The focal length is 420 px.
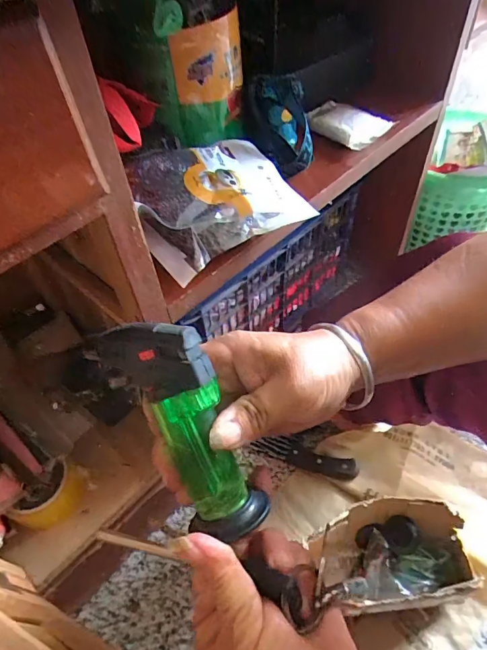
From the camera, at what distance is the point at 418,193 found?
81.1cm

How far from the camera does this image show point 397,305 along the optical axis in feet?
0.877

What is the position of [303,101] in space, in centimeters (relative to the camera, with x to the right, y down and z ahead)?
(8.3, -30.8, 57.9)

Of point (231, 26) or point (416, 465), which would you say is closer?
point (231, 26)

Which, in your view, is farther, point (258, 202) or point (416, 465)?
point (416, 465)

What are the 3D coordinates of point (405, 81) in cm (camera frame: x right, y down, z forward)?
(23.0, -34.6, 59.5)

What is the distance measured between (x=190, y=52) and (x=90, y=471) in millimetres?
505

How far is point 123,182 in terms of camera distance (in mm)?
291

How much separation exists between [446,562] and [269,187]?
0.527m

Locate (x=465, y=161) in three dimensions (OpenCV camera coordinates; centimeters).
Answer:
(45.2, -33.3, 85.7)

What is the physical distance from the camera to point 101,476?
0.555 metres

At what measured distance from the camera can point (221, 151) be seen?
45.4 cm

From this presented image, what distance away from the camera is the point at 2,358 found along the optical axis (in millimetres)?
666

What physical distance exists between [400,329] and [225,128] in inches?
14.39

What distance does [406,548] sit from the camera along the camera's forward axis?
0.555 metres

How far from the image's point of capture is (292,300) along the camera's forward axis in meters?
0.857

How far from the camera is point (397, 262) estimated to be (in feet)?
3.258

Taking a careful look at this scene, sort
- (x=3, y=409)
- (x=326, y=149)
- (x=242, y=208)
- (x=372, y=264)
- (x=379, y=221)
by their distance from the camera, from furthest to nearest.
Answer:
(x=372, y=264) → (x=379, y=221) → (x=3, y=409) → (x=326, y=149) → (x=242, y=208)

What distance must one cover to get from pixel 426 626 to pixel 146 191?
637mm

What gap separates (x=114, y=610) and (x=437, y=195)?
0.875 meters

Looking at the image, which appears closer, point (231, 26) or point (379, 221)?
point (231, 26)

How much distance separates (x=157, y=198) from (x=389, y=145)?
35.2cm

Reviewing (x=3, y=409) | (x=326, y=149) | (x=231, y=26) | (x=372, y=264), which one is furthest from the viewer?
(x=372, y=264)
